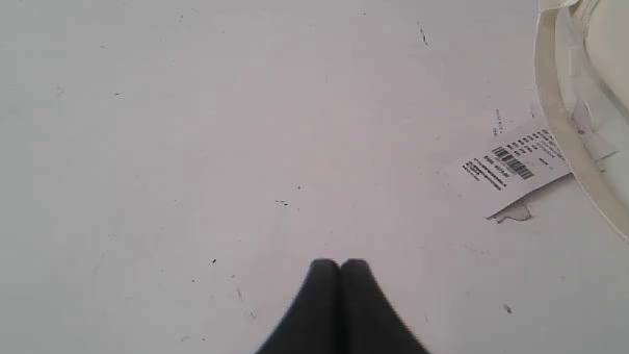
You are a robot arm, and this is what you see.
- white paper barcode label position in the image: (x=515, y=168)
